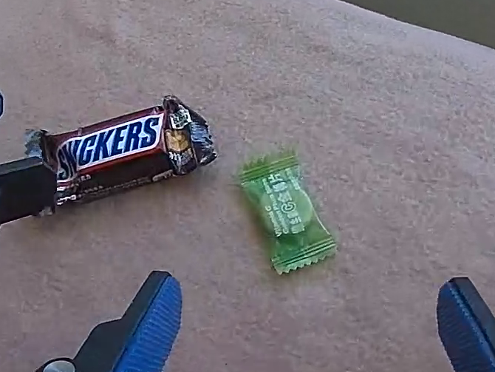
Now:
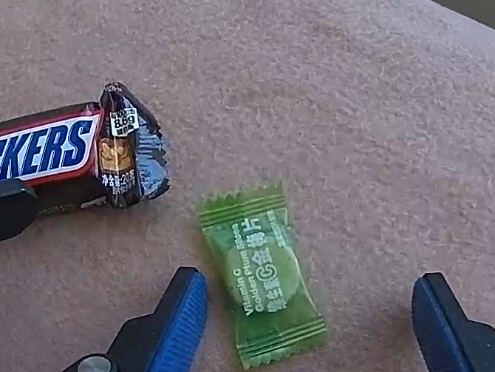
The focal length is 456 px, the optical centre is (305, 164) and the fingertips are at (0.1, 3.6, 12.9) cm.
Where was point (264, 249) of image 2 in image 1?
[285, 192]
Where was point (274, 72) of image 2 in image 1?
[281, 80]
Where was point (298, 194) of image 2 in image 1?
[306, 157]
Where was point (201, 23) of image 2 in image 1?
[225, 52]
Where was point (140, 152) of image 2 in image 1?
[192, 138]
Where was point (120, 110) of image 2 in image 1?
[176, 111]
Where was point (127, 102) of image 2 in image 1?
[181, 106]
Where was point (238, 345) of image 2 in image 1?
[272, 259]
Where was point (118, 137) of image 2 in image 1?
[177, 129]
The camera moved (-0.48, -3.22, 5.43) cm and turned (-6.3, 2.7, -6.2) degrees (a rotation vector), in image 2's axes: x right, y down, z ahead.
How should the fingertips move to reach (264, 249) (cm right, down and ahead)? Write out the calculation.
Same point in image 1: (285, 192)
Lens distortion: small
Corrected for the turn = (285, 192) rotated by (6.3, -2.7, 6.2) degrees = (263, 138)
Parallax in y = 138 - 249 = -111 px
Pixels from centre = 138 - 164 = -26 px
Depth = (focal length * move down - pixels from centre * move ahead) / parallax = (456 * (-3.22) - (-26) * 5.43) / (-111) = (-1468.32 - (-141.18)) / (-111) = -1327.14 / (-111) = 12.0 cm
Right of the camera = (x - centre x) * depth / focal length = (264 - 305) * 12.0 / 456 = -1.1 cm
Down from the camera = (y - centre y) * depth / focal length = (249 - 164) * 12.0 / 456 = 2.2 cm
From the fingertips = (right, down, depth) - fingertips = (-1.1, 2.2, 12.0) - (0.1, 3.6, 12.9) = (-1.2, -1.4, -0.9) cm
Would closing now pinch that exact spot? maybe
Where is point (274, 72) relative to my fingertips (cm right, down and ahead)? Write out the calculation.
Same point in image 1: (281, 80)
Lens distortion: small
Corrected for the turn = (281, 80) rotated by (6.3, -2.7, 6.2) degrees = (271, 23)
Parallax in y = 23 - 72 = -49 px
Pixels from centre = 23 - 164 = -141 px
Depth = (focal length * move down - pixels from centre * move ahead) / parallax = (456 * (-3.22) - (-141) * 5.43) / (-49) = (-1468.32 - (-765.63)) / (-49) = -702.69 / (-49) = 14.3 cm
Right of the camera = (x - centre x) * depth / focal length = (274 - 305) * 14.3 / 456 = -1.0 cm
Down from the camera = (y - centre y) * depth / focal length = (72 - 164) * 14.3 / 456 = -2.9 cm
From the fingertips = (right, down, depth) - fingertips = (-1.0, -2.9, 14.3) - (0.1, 3.6, 12.9) = (-1.1, -6.5, 1.4) cm
Would closing now pinch that exact spot? no
